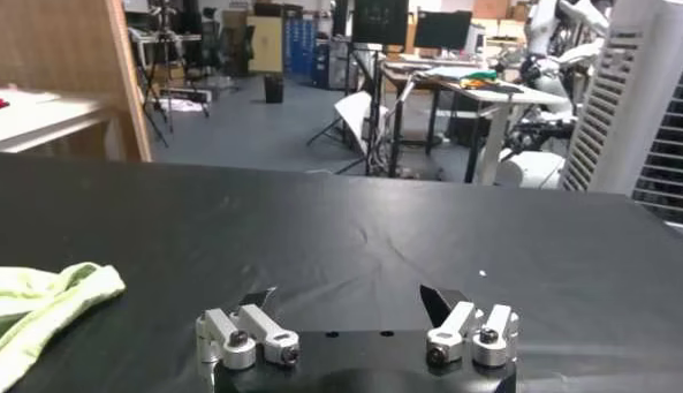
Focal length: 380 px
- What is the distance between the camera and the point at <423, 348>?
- Its depth is about 15.2 centimetres.
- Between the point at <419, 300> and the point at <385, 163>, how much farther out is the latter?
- 208.8 centimetres behind.
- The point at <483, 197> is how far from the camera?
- Estimated at 56.2 centimetres.
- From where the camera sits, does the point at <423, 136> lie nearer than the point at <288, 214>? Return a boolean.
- False
